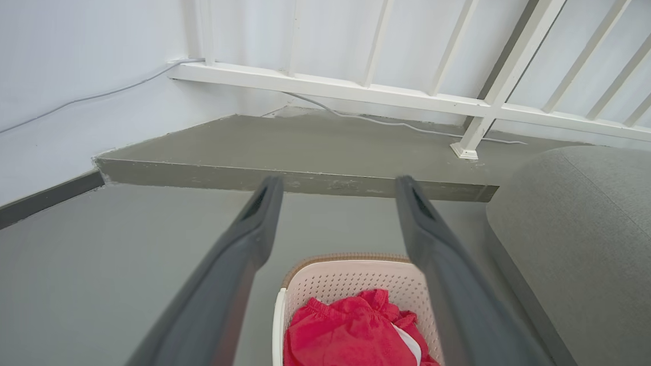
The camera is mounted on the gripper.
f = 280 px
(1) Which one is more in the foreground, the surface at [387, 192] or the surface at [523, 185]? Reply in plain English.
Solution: I'd say the surface at [523, 185].
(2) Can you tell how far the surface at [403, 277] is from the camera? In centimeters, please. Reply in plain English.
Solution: About 49.2 cm from the camera.
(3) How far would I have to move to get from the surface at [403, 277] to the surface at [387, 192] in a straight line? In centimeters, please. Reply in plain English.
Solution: Roughly 30.8 cm in a straight line.
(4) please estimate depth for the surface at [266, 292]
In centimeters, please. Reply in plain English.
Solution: Close to 53.7 cm.
